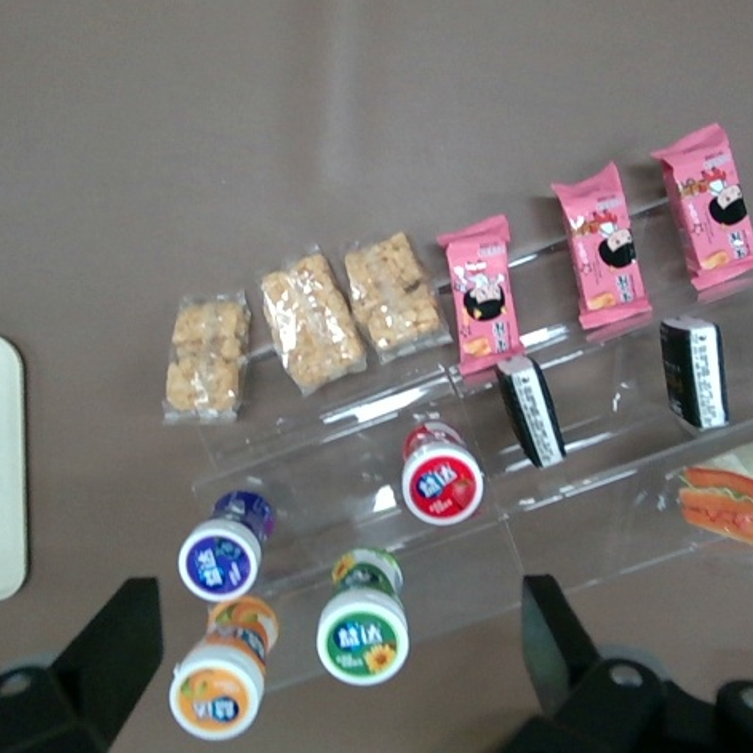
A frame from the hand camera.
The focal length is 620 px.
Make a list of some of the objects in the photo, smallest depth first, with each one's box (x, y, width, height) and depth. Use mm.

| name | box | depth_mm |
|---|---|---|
| white plastic bottle | [317, 548, 92, 138] | 367 |
| white plastic bottle | [169, 596, 109, 144] | 374 |
| white plastic bottle | [401, 422, 83, 104] | 421 |
| white plastic bottle | [177, 491, 96, 110] | 427 |
| black rectangular package | [660, 317, 69, 113] | 429 |
| black rectangular package | [496, 357, 70, 111] | 436 |
| pink snack package | [552, 161, 99, 168] | 498 |
| pink snack package | [438, 216, 86, 160] | 508 |

